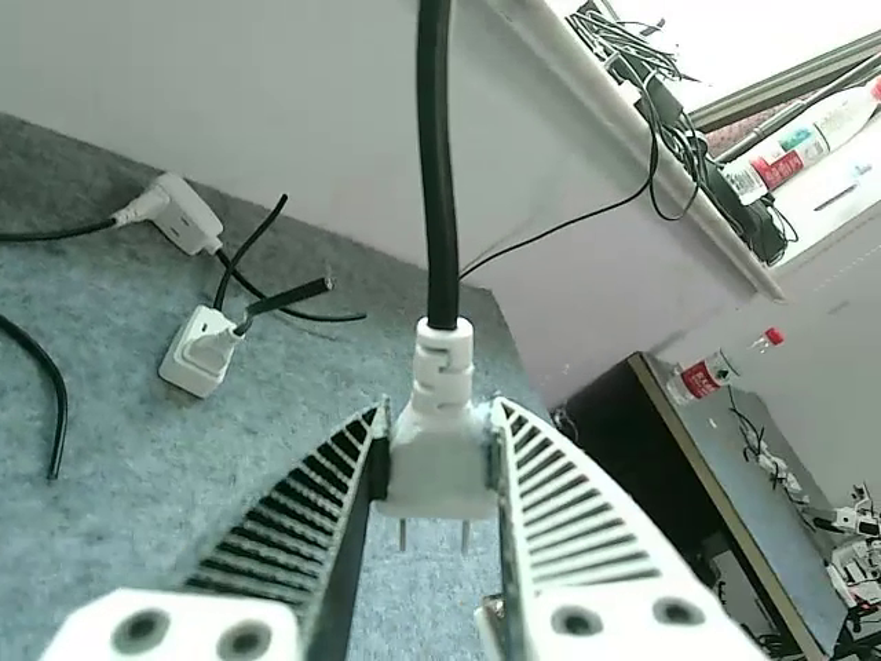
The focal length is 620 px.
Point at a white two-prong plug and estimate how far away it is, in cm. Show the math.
Location: (197, 358)
Edge pixels: (183, 389), (221, 314)
Span in the image = √((221 - 183)² + (389 - 314)²) = 84 px
Actual span ≈ 4.9 cm
Distance = focal length · actual span / span in the image = 620 · 4.9 / 84 = 36.2 cm
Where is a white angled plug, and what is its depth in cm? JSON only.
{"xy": [170, 203], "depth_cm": 39.7}
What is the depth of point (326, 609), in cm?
8.5
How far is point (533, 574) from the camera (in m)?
0.08
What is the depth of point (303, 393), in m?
0.42
